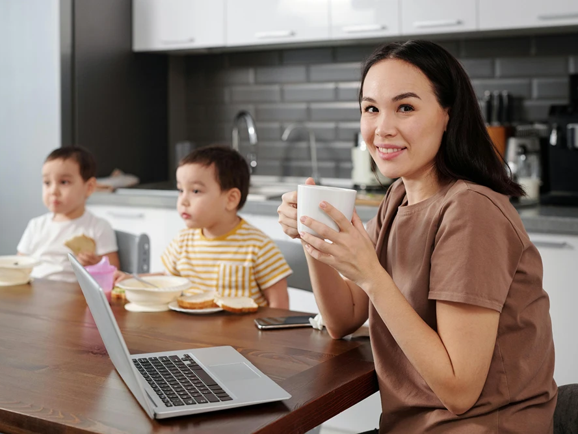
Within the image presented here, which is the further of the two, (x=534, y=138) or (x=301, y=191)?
(x=534, y=138)

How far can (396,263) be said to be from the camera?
1.32 m

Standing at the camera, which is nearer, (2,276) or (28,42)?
(2,276)

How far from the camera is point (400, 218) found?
4.37 ft

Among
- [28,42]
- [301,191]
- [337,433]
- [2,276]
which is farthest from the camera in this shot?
[28,42]

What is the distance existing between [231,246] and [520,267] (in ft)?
3.37

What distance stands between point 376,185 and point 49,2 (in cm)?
169

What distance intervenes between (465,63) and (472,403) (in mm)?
2429

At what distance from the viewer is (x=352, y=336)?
1447mm

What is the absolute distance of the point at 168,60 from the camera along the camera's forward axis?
398cm

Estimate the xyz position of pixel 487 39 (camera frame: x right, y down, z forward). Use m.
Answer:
(0.88, -0.79, 3.27)

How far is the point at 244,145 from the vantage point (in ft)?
12.7

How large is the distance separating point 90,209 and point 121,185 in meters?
0.21

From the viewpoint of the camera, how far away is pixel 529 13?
113 inches

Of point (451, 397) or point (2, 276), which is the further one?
point (2, 276)

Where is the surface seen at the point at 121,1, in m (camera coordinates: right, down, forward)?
(-0.82, -1.06, 3.58)

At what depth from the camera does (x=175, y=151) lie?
4.04 m

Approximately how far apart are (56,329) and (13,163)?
2202 millimetres

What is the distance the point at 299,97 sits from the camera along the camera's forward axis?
3.72 meters

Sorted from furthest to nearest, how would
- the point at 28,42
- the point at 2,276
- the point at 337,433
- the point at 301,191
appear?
the point at 28,42
the point at 337,433
the point at 2,276
the point at 301,191

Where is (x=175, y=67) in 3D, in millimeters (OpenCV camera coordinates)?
(-623, -819, 4004)

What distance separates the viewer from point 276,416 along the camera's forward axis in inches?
40.2

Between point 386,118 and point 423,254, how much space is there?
240 millimetres
